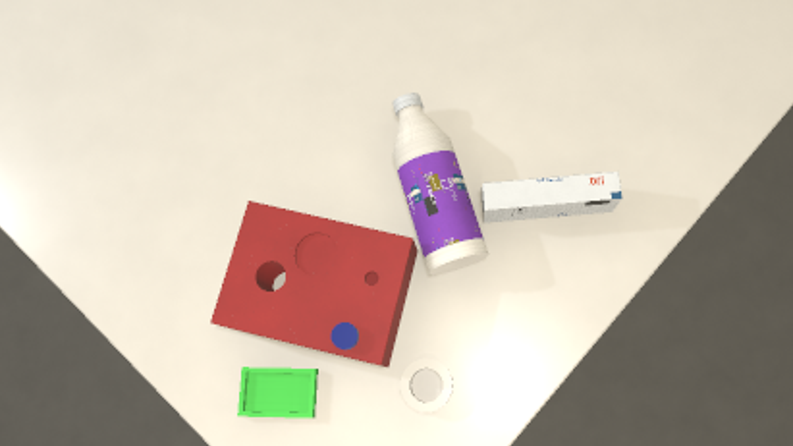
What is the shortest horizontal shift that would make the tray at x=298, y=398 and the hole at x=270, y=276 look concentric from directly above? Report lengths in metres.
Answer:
0.106
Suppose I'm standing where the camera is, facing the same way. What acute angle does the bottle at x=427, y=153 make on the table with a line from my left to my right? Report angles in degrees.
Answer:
74
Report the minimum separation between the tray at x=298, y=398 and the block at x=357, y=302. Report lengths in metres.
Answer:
0.018
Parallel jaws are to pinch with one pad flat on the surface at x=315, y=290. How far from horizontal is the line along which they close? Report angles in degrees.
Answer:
90
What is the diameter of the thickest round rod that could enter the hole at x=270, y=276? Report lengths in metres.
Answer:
0.029
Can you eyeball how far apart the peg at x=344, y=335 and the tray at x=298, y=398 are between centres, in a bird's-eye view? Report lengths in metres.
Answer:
0.090
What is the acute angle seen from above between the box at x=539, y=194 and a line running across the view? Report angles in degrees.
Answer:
4
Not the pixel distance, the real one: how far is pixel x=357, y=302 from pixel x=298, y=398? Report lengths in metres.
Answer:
0.125
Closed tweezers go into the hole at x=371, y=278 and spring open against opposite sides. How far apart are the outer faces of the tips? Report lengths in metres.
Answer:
0.014
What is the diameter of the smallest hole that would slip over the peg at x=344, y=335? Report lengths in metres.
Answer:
0.024
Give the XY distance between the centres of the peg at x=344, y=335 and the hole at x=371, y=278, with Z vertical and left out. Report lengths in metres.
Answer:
0.058
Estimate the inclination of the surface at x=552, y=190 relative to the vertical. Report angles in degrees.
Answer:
90
